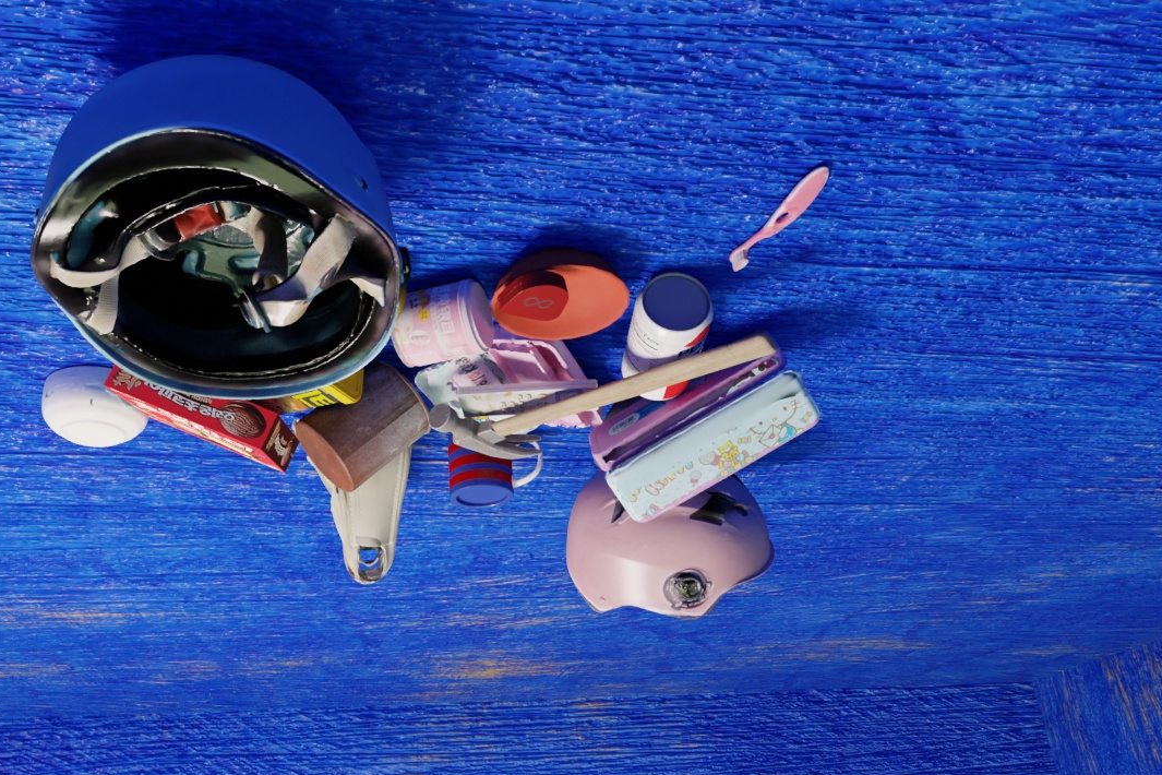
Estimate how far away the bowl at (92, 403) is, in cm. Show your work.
Edges: (43, 418), (147, 418)
Physical span ≈ 10.6 cm
Span in pixels = 147 - 43 = 104 px
Focal length ≈ 1000 px
Distance from the camera = focal length × physical span / span in pixels = 1000 × 10.6 / 104 = 101.9 cm
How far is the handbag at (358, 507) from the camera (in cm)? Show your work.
Edges: (407, 446), (363, 584)
Physical span ≈ 16.5 cm
Span in pixels = √((407 - 363)² + (584 - 446)²) = 145 px
Distance from the camera = focal length × physical span / span in pixels = 1000 × 16.5 / 145 = 113.8 cm
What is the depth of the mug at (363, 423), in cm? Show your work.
Edges: (314, 465), (413, 387)
Physical span ≈ 12.7 cm
Span in pixels = √((413 - 314)² + (465 - 387)²) = 126 px
Distance from the camera = focal length × physical span / span in pixels = 1000 × 12.7 / 126 = 100.8 cm
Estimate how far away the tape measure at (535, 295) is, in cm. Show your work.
Edges: (495, 296), (568, 296)
Physical span ≈ 6.1 cm
Span in pixels = 568 - 495 = 73 px
Distance from the camera = focal length × physical span / span in pixels = 1000 × 6.1 / 73 = 83.6 cm
